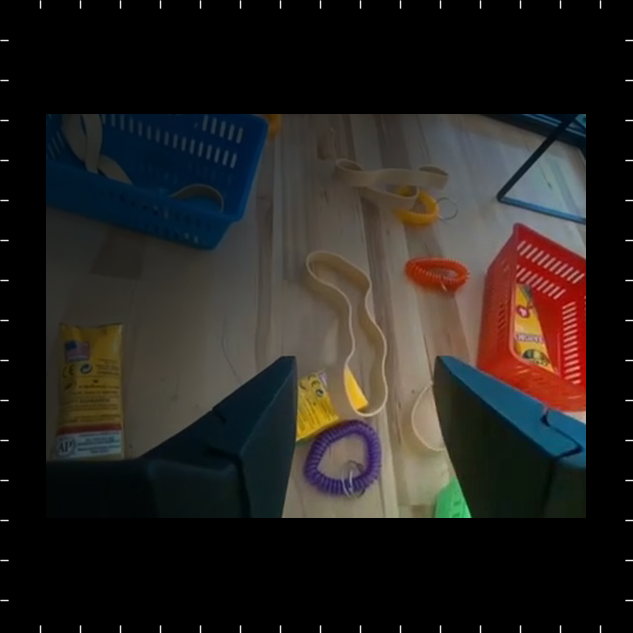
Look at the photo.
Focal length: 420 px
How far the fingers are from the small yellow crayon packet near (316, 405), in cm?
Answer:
18 centimeters
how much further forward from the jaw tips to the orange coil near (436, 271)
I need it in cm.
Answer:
29 centimeters
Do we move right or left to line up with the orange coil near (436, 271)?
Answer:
Right
